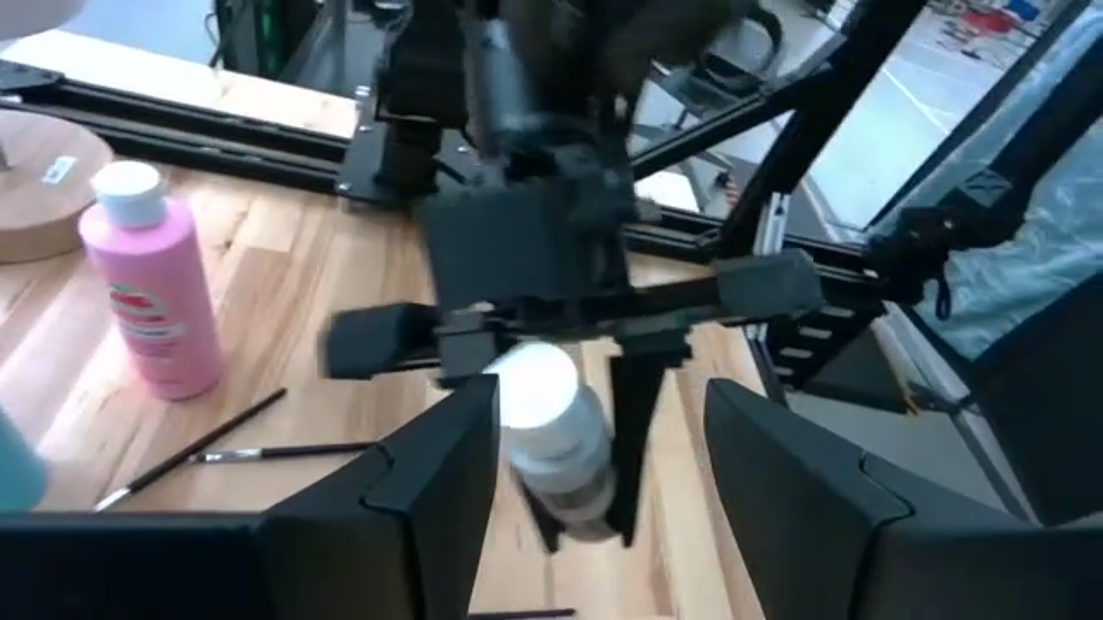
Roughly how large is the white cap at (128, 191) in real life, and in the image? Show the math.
Real size ≈ 3.4 cm
Opposite edges: (128, 161), (128, 228)
Size in the image = 228 - 161 = 67 px
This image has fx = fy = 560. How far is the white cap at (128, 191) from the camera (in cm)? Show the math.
Depth = focal length · real size / size in the image = 560 · 3.4 / 67 = 28.4 cm
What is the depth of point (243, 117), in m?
0.56
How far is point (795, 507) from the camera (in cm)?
7.3
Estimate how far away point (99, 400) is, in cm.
35.6
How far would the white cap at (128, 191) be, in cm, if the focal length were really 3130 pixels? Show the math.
Depth = focal length · real size / size in the image = 3130 · 3.4 / 67 = 158.8 cm
